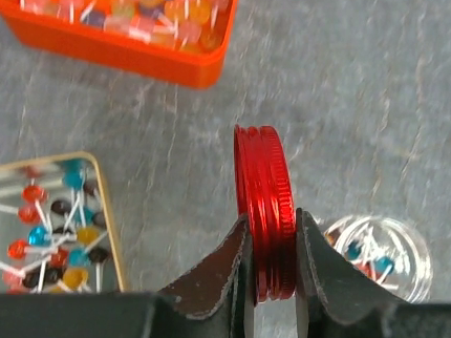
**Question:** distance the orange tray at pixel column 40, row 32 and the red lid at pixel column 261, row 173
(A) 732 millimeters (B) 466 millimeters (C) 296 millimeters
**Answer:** C

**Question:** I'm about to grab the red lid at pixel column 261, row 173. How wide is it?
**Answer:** 14 millimeters

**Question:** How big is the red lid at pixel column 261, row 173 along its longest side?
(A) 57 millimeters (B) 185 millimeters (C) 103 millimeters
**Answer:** A

